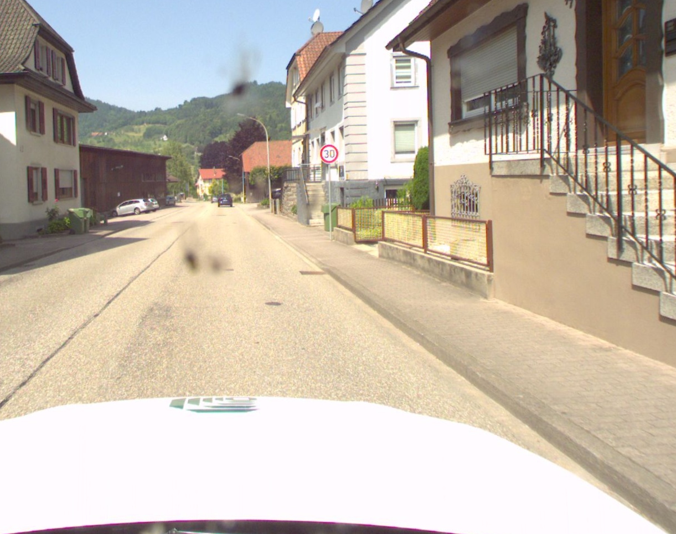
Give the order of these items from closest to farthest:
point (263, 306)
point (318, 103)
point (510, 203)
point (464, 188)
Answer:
1. point (510, 203)
2. point (263, 306)
3. point (464, 188)
4. point (318, 103)

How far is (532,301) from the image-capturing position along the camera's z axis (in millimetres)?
6762

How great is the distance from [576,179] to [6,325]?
21.1 feet

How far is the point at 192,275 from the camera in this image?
32.9 feet

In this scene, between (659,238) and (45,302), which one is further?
(45,302)

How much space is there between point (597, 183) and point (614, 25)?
2.45m

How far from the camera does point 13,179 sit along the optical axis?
18723mm

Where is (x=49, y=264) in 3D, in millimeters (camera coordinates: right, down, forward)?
(-6917, 30, 11808)

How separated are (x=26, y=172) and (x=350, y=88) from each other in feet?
44.3

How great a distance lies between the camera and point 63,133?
24.6 m

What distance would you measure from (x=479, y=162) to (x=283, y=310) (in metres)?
4.93

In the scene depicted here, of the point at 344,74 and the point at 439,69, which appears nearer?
the point at 439,69

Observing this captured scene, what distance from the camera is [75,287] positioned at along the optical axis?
8486mm

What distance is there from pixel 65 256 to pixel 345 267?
804 centimetres

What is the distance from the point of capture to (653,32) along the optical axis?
6181 millimetres

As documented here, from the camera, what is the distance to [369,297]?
316 inches

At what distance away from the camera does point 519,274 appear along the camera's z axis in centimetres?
697

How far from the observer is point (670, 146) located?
6.21m

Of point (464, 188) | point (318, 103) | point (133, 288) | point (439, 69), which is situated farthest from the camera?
point (318, 103)

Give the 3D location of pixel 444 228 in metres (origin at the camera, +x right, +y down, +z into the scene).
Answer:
(1.52, -0.63, 8.98)

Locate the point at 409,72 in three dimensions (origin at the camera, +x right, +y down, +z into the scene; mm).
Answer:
(2520, -7256, 20778)

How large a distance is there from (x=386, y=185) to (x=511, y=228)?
14.5m

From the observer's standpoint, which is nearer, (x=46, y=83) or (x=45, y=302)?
(x=45, y=302)
